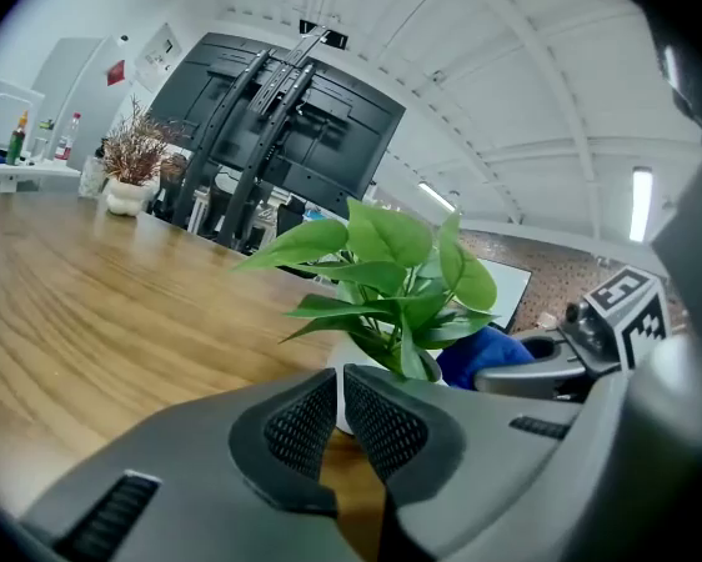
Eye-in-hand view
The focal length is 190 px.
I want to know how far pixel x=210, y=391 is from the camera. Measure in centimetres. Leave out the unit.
11.6

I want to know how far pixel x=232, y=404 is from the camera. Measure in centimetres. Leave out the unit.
6.5

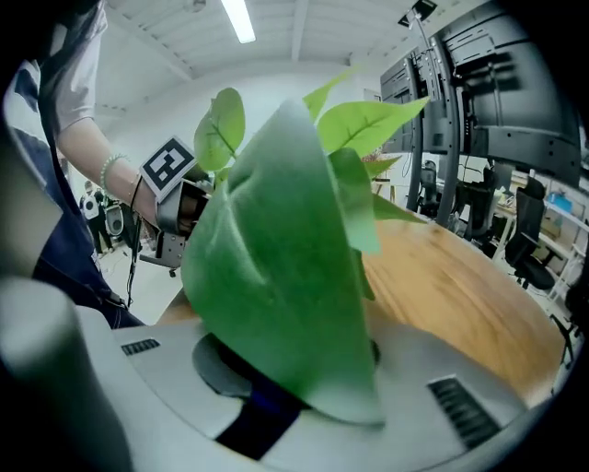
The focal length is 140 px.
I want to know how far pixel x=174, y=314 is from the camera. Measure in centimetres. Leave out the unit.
12.9

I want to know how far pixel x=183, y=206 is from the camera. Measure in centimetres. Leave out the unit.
13.0

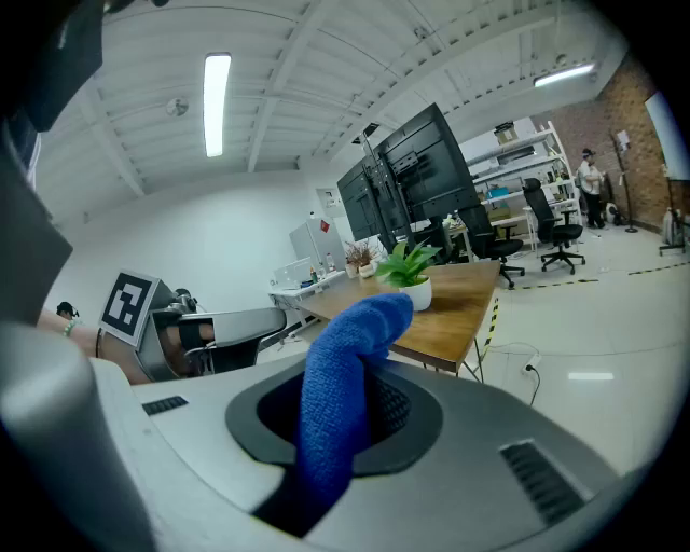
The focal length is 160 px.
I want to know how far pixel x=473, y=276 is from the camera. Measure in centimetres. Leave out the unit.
50.8

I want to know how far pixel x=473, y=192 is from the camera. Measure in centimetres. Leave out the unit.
71.4

